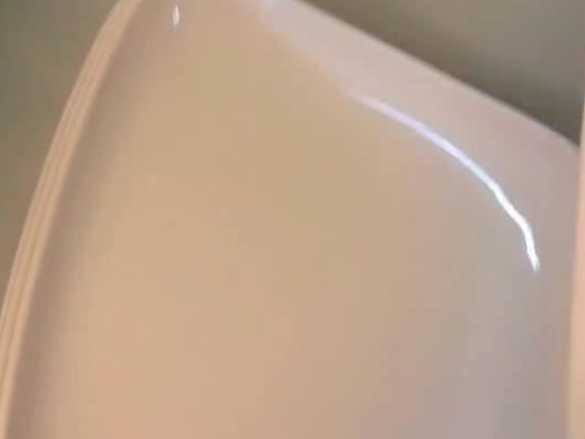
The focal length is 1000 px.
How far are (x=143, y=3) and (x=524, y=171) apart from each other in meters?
0.178

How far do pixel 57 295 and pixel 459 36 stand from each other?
19.8cm

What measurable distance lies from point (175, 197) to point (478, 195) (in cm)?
13.6

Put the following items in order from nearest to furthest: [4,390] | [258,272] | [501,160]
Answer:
[4,390] < [258,272] < [501,160]

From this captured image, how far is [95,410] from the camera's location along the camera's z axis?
31.7 cm

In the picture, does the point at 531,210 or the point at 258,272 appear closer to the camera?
the point at 258,272

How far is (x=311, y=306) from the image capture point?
369 mm

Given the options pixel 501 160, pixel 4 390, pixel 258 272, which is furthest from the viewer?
pixel 501 160

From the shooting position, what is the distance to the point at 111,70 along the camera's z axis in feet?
1.088

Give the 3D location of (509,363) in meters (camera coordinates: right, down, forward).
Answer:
(0.088, 0.059, 0.406)

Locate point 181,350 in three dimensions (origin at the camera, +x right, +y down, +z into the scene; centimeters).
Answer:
(-3.8, 4.5, 33.8)

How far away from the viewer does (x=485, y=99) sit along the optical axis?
1.373 ft

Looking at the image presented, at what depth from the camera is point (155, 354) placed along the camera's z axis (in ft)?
1.093

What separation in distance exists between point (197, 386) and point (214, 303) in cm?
3.0

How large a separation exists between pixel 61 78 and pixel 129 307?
0.092 metres

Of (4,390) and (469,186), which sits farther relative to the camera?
(469,186)

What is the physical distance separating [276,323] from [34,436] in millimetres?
98

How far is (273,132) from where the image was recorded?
372mm

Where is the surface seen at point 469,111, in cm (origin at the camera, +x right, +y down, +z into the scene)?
(7.3, -4.5, 41.5)

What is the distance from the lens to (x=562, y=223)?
0.427 m

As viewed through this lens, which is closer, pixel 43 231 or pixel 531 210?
pixel 43 231

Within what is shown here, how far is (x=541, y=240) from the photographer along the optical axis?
42.3 centimetres

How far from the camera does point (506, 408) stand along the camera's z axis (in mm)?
400
